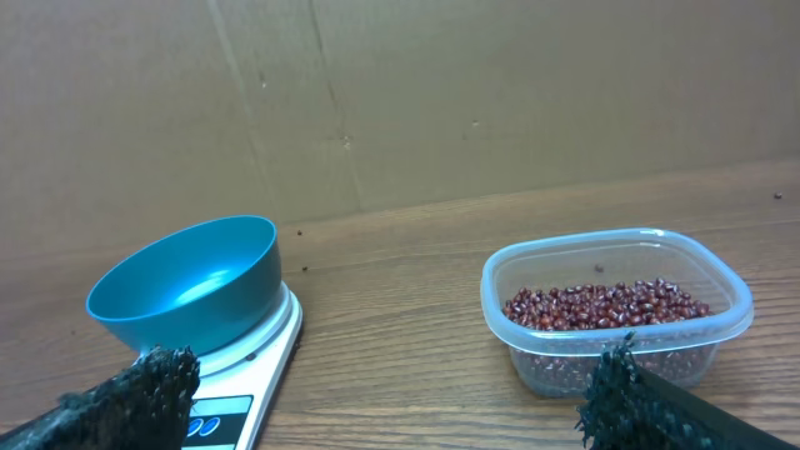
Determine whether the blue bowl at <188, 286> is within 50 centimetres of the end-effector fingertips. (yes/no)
Yes.
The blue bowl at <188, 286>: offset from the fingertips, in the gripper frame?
Left: 22.6 centimetres; down: 17.1 centimetres; forward: 29.4 centimetres.
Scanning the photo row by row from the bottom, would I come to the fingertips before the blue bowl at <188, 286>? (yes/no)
Yes.
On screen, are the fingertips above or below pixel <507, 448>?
Above.
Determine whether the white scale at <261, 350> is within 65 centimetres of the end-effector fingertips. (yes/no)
Yes.
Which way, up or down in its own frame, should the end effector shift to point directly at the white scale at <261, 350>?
Down.
